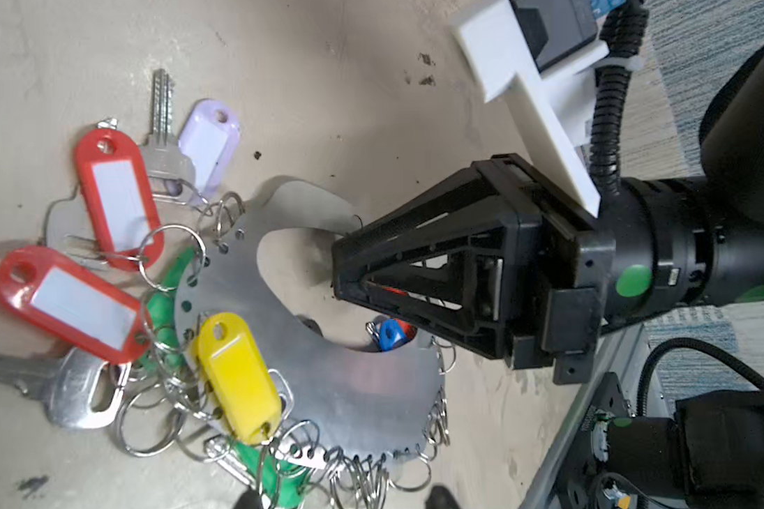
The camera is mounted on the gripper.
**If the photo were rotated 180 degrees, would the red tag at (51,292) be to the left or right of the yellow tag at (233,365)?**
right

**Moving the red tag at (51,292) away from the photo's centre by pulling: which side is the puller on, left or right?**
left

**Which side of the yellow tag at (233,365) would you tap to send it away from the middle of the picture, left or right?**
right

